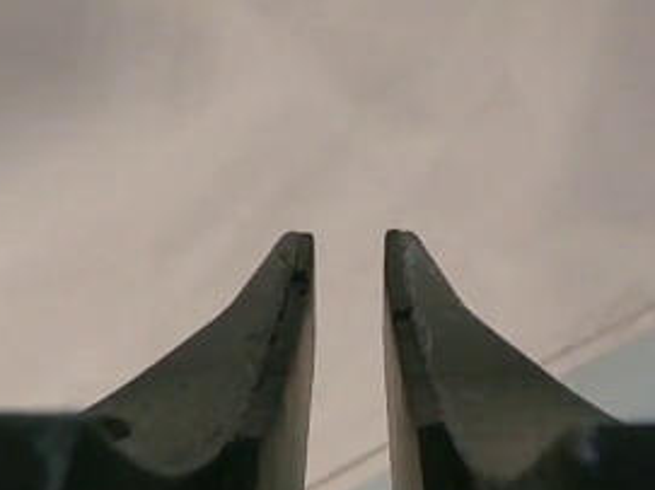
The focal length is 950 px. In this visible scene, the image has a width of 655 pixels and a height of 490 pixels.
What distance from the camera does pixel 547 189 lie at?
293 millimetres

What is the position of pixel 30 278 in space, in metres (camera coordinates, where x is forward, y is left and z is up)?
(0.183, 0.056, -0.006)

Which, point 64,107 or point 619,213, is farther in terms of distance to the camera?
point 619,213

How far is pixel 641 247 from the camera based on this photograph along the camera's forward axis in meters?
0.363

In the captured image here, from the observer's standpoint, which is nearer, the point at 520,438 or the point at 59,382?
the point at 520,438

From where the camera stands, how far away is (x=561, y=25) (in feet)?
0.833

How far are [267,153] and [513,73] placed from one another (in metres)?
0.082

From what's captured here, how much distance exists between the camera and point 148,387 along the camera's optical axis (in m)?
0.089

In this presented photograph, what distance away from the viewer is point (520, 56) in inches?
9.81

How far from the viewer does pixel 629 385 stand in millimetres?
433

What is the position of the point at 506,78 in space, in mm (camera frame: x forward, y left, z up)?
(250, -48, 45)

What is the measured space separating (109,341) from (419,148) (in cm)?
9.0

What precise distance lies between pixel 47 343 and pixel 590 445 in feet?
0.564

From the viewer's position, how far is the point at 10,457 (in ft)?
0.116

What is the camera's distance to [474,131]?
0.826 ft

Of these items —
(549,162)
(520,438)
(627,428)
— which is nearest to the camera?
(627,428)

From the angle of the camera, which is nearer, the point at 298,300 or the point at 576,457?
the point at 576,457

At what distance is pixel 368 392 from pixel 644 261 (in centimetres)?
14.8

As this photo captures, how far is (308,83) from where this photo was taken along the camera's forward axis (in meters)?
0.203

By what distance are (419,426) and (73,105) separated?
0.112 metres

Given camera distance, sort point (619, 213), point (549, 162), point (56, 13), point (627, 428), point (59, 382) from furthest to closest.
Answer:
1. point (619, 213)
2. point (549, 162)
3. point (59, 382)
4. point (56, 13)
5. point (627, 428)

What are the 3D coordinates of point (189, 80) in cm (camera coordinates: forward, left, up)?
(18.2, 2.7, 3.2)

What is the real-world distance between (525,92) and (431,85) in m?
0.042
